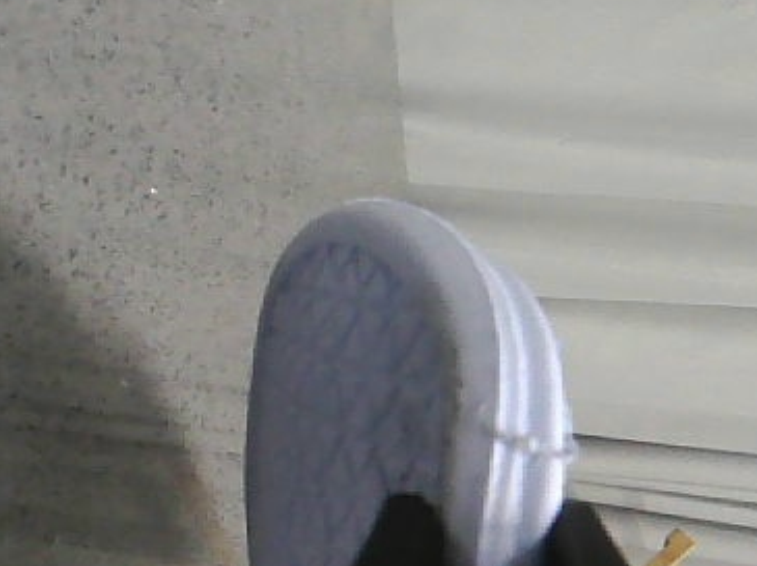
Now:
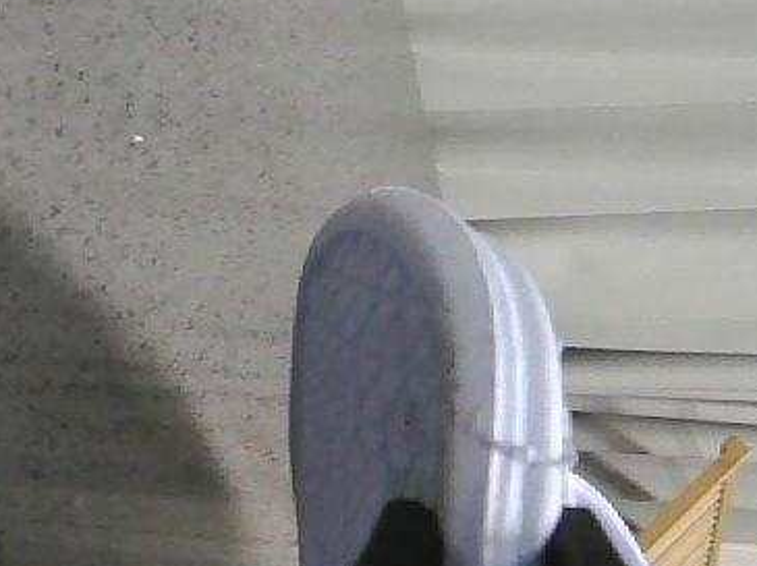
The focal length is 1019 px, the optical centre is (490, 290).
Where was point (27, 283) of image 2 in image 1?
[39, 321]
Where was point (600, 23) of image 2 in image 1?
[585, 118]
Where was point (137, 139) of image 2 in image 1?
[152, 192]
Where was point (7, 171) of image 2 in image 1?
[35, 212]
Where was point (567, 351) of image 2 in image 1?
hidden
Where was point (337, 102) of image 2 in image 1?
[331, 169]
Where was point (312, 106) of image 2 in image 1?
[309, 171]
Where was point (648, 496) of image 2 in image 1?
out of view
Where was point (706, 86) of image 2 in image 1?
[680, 186]
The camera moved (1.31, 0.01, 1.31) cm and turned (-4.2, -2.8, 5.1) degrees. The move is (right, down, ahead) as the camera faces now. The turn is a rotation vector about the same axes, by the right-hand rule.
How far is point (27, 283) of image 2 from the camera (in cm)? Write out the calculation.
In image 1: (39, 321)
Lens distortion: small
Without the rotation = (39, 321) rotated by (4.2, 2.8, -5.1) degrees = (99, 283)
Disparity in x = 99 - 27 = 72 px
Pixels from centre = 99 - 490 = -391 px
Depth = (focal length * move right - pixels from centre * move ahead) / disparity = (1019 * 1.31 - (-391) * 1.31) / 72 = (1334.89 - (-512.21)) / 72 = 1847.1 / 72 = 25.7 cm
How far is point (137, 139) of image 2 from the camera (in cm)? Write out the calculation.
In image 1: (152, 192)
Lens distortion: small
Without the rotation = (152, 192) rotated by (4.2, 2.8, -5.1) degrees = (193, 146)
Disparity in x = 193 - 137 = 56 px
Pixels from centre = 193 - 490 = -297 px
Depth = (focal length * move right - pixels from centre * move ahead) / disparity = (1019 * 1.31 - (-297) * 1.31) / 56 = (1334.89 - (-389.07)) / 56 = 1723.96 / 56 = 30.8 cm
